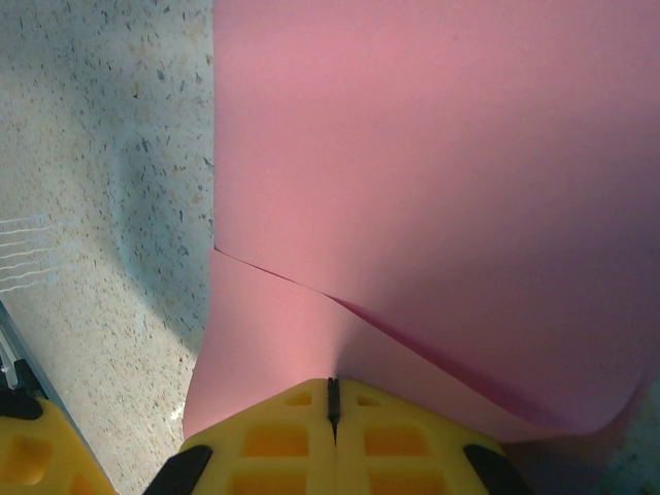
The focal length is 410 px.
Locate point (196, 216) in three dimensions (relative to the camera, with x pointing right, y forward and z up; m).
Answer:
(-0.041, 0.123, 0.011)

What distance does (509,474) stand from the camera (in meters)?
0.056

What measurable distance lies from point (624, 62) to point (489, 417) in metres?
0.056

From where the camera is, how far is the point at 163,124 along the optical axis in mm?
125

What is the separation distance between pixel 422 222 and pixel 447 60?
26mm

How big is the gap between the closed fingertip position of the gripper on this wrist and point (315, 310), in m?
0.022

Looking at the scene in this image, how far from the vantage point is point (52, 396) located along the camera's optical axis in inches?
15.72

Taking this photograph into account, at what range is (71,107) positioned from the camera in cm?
17.8

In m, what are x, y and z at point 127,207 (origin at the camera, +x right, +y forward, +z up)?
(-0.081, 0.159, 0.017)

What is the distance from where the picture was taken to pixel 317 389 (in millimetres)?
84

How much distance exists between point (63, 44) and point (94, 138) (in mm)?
42

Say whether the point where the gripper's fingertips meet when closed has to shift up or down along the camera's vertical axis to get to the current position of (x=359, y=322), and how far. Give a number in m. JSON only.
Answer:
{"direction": "up", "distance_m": 0.020}

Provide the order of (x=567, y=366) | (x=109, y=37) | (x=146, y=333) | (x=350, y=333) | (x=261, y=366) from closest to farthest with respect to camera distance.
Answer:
(x=567, y=366)
(x=350, y=333)
(x=261, y=366)
(x=109, y=37)
(x=146, y=333)

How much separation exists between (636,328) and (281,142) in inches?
2.85

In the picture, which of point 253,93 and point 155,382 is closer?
point 253,93

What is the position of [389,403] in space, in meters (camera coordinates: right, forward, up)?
(0.011, 0.077, -0.029)

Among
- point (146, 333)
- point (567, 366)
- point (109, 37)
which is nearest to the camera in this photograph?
point (567, 366)

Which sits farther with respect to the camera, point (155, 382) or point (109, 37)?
point (155, 382)

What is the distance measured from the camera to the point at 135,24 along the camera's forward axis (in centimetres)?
12.3

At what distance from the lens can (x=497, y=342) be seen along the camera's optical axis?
65 millimetres

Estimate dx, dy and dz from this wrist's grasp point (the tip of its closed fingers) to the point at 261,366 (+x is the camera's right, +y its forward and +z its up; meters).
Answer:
(-0.021, 0.021, 0.002)

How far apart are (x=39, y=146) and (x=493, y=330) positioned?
262 millimetres

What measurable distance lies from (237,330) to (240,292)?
0.013m

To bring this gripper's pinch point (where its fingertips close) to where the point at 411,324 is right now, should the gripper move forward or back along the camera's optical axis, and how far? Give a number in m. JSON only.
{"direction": "back", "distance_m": 0.017}

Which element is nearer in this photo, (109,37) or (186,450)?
(186,450)

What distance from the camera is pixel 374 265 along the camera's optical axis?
0.079 meters

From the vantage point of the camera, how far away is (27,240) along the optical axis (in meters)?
0.312
